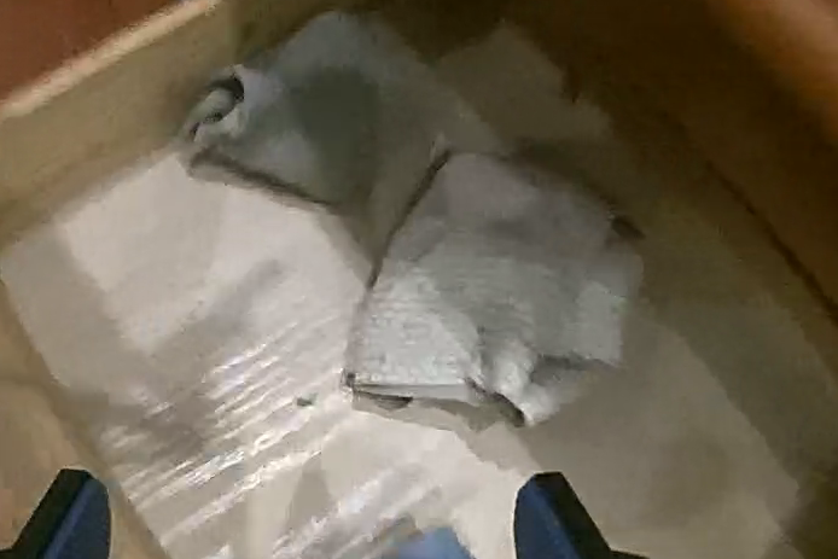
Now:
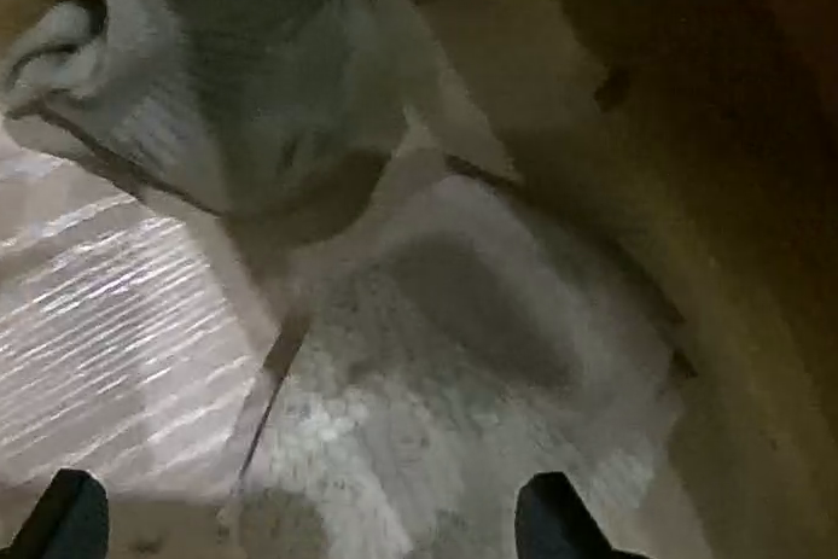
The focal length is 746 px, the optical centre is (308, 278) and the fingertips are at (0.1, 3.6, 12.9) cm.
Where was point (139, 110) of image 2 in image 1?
[269, 144]
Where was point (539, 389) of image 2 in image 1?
[537, 260]
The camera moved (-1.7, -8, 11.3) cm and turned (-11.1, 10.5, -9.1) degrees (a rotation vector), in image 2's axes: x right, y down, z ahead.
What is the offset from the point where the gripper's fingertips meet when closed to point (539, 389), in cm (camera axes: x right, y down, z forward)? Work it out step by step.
Match in image 1: (537, 260)
Lens distortion: small
Corrected for the turn = (537, 260) rotated by (11.1, -10.5, 9.1) degrees = (408, 142)
Parallax in y = 142 - 389 = -247 px
Pixels from centre = 142 - 278 = -136 px
Depth = (focal length * move down - pixels from centre * move ahead) / parallax = (746 * (-8) - (-136) * 11.3) / (-247) = (-5968 - (-1536.8)) / (-247) = -4431.2 / (-247) = 17.9 cm
Right of the camera ~ 5.8 cm
Down from the camera ~ 2.8 cm
From the fingertips = (right, down, depth) - fingertips = (5.8, 2.8, 17.9) - (0.1, 3.6, 12.9) = (5.7, -0.8, 5.0) cm
If I closed now, would that point be between the fingertips? no
